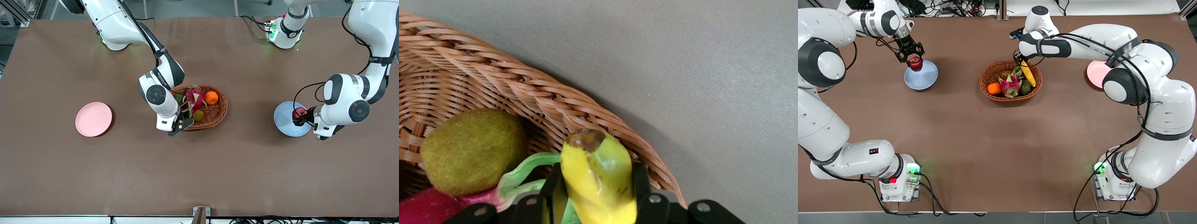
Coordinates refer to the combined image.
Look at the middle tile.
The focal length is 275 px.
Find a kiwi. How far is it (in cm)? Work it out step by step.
Pixel: (474, 150)
Opposite edges: (460, 113), (489, 189)
Apparent span = √((489 − 460)² + (189 − 113)²) = 81 px
Real span ≈ 5.8 cm
Distance from the camera = focal length × real span / apparent span = 275 × 5.8 / 81 = 19.7 cm
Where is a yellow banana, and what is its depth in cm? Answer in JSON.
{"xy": [601, 190], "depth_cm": 13.2}
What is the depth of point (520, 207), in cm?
11.2
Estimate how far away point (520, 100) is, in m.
0.208
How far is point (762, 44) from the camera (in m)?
0.209
